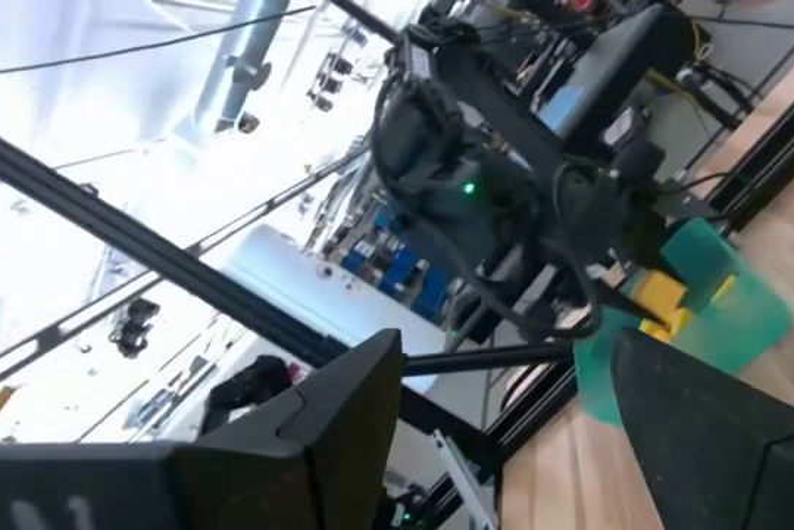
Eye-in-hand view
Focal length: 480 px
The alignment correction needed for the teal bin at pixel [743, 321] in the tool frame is 209mm to the right and 114mm down.
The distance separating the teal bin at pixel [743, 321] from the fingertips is 337mm.
